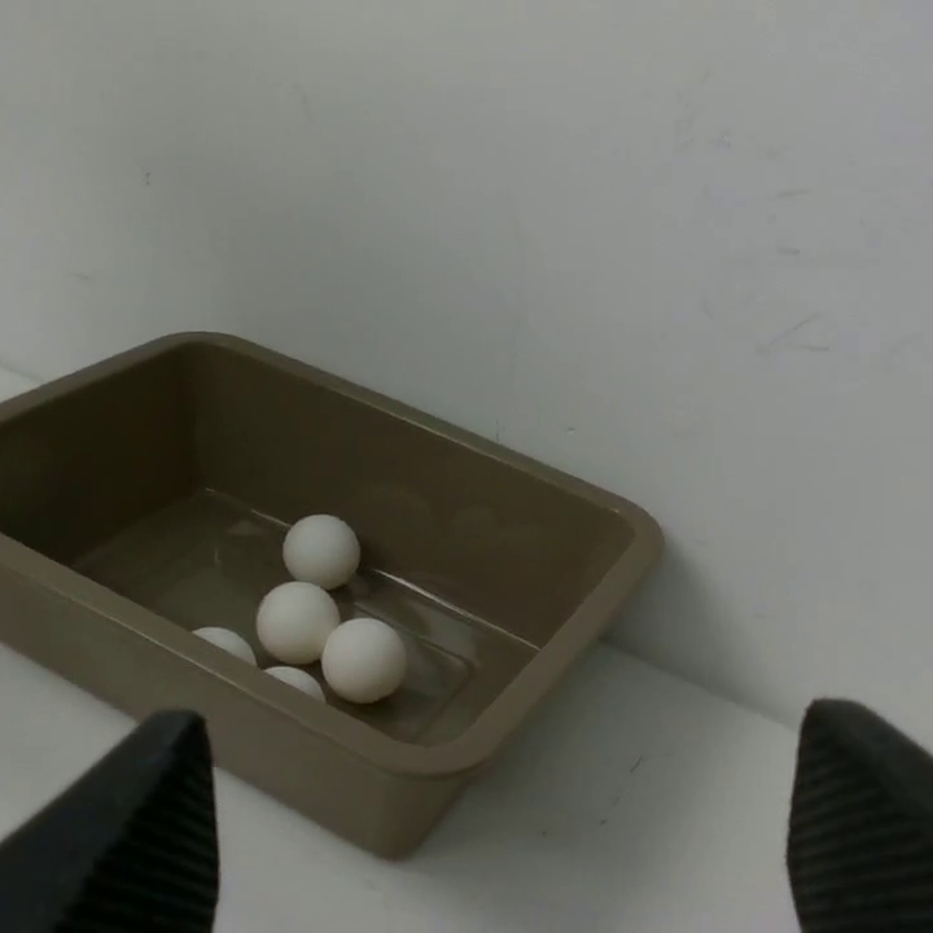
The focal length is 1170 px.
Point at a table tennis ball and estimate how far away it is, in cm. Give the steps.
Location: (367, 645)
Edges: (322, 660), (406, 660)
Span in pixels = 406 - 322 = 84 px
Real span: about 4.0 cm
Depth = focal length * real span / span in pixels = 1170 * 4.0 / 84 = 55.7 cm
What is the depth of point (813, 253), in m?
0.511
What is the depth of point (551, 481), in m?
0.596
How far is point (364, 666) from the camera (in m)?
0.548
